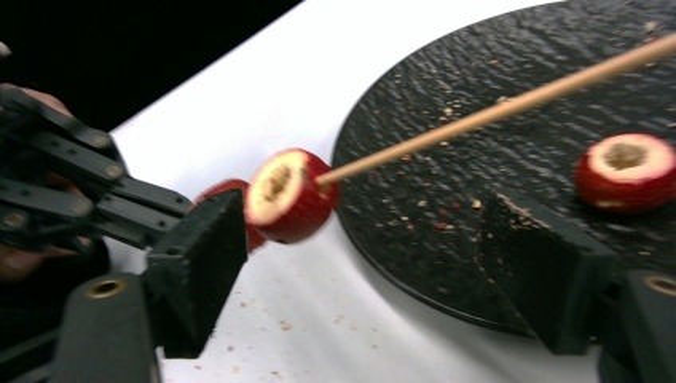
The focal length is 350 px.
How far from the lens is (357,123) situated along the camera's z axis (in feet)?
0.720

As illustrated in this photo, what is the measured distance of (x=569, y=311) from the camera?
67mm

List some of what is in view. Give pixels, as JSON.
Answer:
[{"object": "skewer", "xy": [496, 107]}]

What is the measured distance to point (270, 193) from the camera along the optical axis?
0.354ft

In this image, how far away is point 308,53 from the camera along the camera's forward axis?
37.2 centimetres

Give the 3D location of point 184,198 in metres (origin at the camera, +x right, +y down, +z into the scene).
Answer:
(-0.069, 0.003, 0.156)

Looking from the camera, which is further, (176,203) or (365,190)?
(365,190)

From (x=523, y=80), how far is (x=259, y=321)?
200 millimetres

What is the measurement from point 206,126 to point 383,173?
0.240 meters

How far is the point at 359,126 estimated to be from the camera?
0.713 ft

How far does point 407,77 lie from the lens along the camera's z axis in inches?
9.16

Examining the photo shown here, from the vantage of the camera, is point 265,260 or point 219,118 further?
point 219,118

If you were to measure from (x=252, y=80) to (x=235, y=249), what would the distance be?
1.106ft

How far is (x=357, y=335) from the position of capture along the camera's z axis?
0.155 m

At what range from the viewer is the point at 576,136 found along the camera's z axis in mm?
163

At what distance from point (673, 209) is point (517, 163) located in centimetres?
5.8

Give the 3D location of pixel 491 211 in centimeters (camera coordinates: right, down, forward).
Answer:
(4.0, 0.5, 9.0)

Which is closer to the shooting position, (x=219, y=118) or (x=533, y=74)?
(x=533, y=74)
